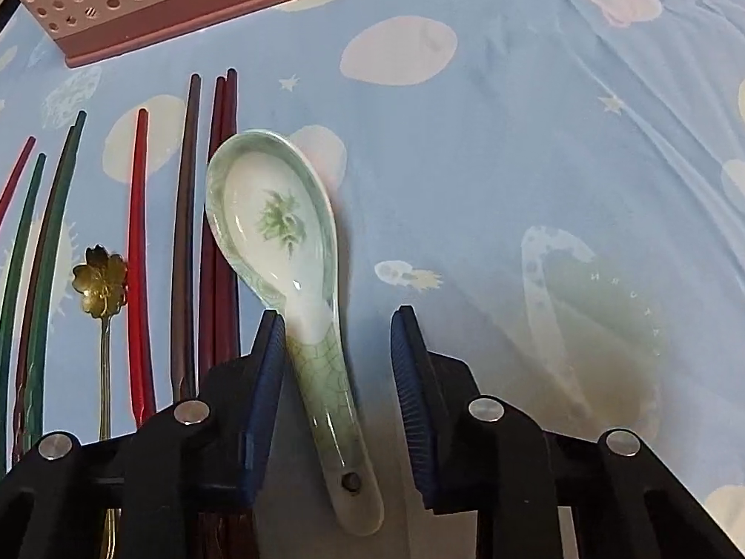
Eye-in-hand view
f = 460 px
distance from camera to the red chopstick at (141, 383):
14 centimeters.
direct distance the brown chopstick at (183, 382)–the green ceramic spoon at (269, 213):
6 centimeters.
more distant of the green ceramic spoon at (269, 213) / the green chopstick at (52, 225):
The green chopstick.
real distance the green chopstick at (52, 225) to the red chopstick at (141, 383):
10 centimeters.
